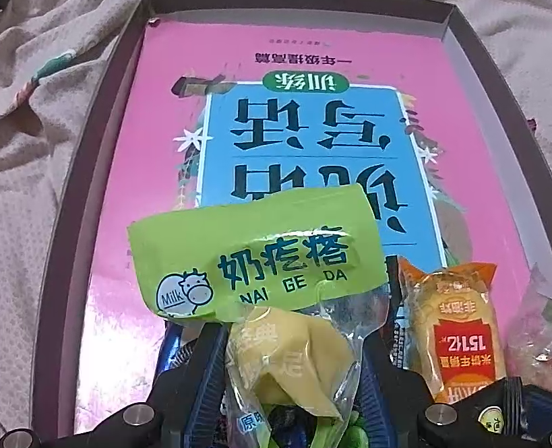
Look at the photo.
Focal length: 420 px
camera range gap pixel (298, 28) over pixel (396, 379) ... 6.9 inches.
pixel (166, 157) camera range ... 8.1 inches.
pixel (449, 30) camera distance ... 10.3 inches.
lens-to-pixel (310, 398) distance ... 3.8 inches.
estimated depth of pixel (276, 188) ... 7.8 inches.
